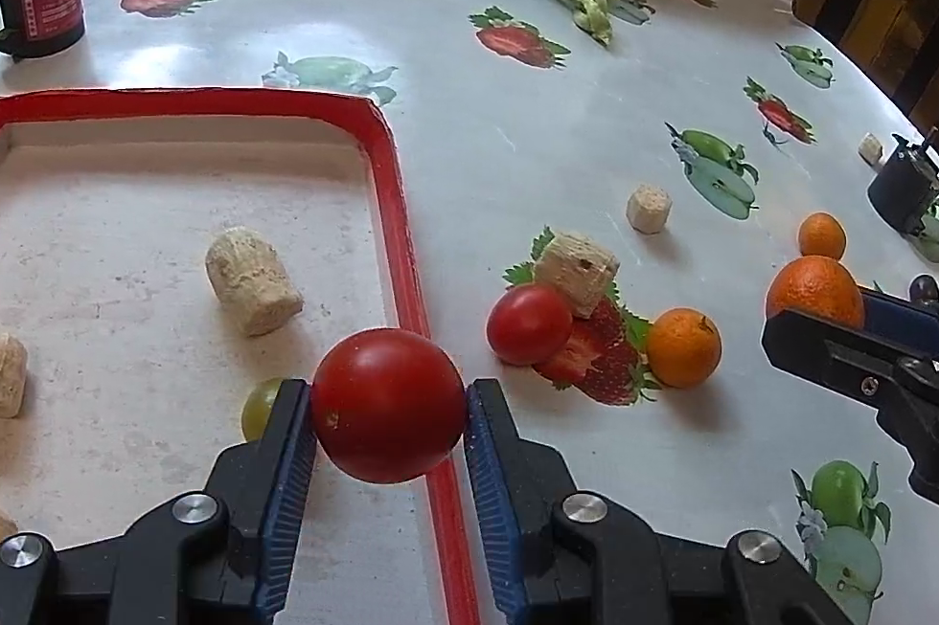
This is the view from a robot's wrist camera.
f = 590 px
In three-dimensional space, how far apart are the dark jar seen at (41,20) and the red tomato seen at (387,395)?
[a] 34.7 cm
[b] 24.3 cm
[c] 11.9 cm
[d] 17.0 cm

[a]

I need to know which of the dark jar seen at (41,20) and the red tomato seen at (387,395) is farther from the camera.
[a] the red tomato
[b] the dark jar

[b]

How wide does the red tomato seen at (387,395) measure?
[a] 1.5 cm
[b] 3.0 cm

[b]

